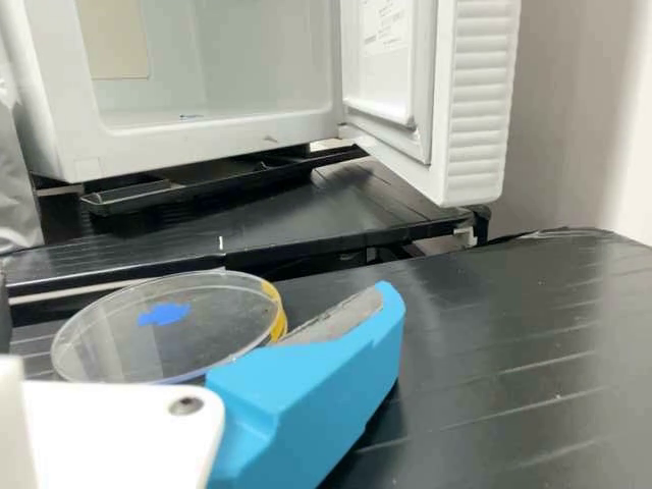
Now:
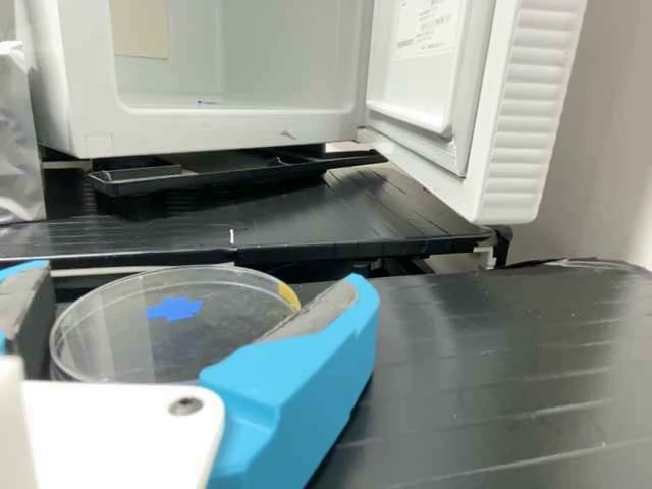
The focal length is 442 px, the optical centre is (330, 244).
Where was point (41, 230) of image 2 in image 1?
[41, 255]
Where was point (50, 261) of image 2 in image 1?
[49, 283]
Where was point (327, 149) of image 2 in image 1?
[312, 148]
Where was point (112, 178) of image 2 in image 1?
[102, 199]
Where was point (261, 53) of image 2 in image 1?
[239, 62]
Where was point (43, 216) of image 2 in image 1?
[41, 241]
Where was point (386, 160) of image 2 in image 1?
[367, 154]
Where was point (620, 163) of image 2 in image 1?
[584, 134]
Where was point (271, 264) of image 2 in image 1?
[261, 265]
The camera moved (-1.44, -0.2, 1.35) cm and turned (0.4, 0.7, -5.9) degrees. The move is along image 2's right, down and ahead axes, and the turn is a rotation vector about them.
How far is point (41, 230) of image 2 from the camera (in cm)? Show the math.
In image 1: (41, 255)
Lens distortion: small
Without the rotation = (41, 255) rotated by (-0.4, -0.7, 5.9) degrees = (33, 228)
Parallax in x = 33 − 41 = -8 px, too small to triangulate
Depth by eye ≈ 30.8 cm
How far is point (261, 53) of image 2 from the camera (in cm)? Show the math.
In image 1: (239, 62)
Lens distortion: small
Without the rotation = (239, 62) rotated by (-0.4, -0.7, 5.9) degrees = (253, 57)
Parallax in x = 253 − 261 = -8 px, too small to triangulate
Depth by eye ≈ 61.3 cm
